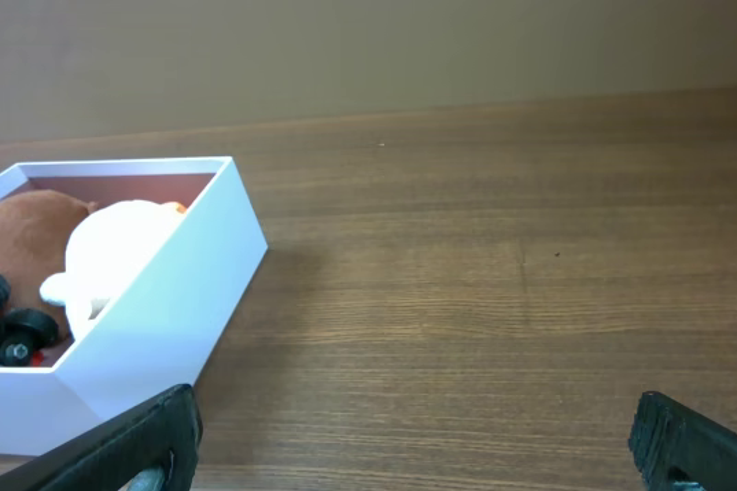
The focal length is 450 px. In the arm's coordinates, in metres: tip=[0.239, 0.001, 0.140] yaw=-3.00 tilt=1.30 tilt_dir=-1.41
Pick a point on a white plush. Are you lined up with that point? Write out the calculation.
White plush: at (115, 240)
Spot straight below the gripper: below the image
Gap right in the image: about -0.216 m
Gap up in the image: about 0.180 m
Image right, in the arm's axes = (cos(yaw), sin(yaw)) = (cos(-3.00), sin(-3.00)) = (-0.990, -0.141)
Image up, in the arm's axes = (-sin(yaw), cos(yaw)) = (0.141, -0.990)
Move = gap right * image right + gap up * image up = -0.216 * (-0.990, -0.141) + 0.180 * (0.141, -0.990) = (0.239, -0.148) m
New position = tip + move = (0.239, 0.001) + (0.239, -0.148) = (0.478, -0.147) m
Length of the move = sqrt(0.239^2 + (-0.148)^2) = 0.281 m
Lined up (within 0.02 m)? 0.281 >= 0.02, so no
